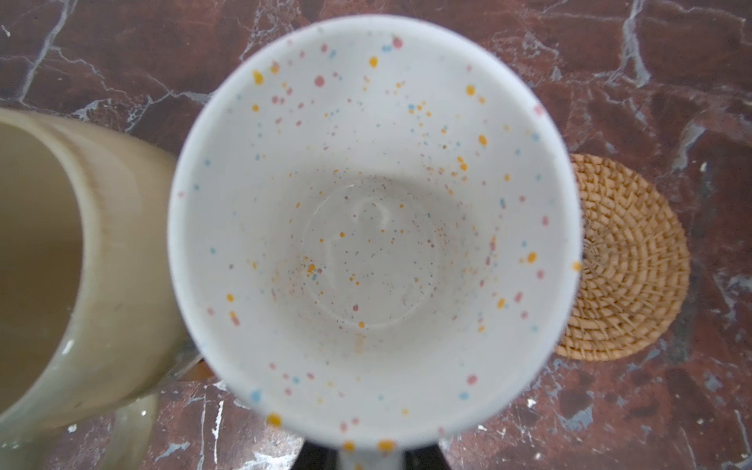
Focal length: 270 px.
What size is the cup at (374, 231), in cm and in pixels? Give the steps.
Real span ≈ 9.0 cm
Edges: (269, 44), (480, 421)
Span in the image = √((480 − 269)² + (421 − 44)²) = 432 px
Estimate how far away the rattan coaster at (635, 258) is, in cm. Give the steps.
Real span ≈ 9.6 cm
Edges: (618, 357), (633, 171)
Span in the image = √((633 − 618)² + (357 − 171)²) = 187 px
Distance from the camera = focal length × real span / span in the image = 270 × 9.6 / 187 = 13.9 cm
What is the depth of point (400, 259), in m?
0.132
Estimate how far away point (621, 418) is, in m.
0.140
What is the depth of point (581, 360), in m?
0.143
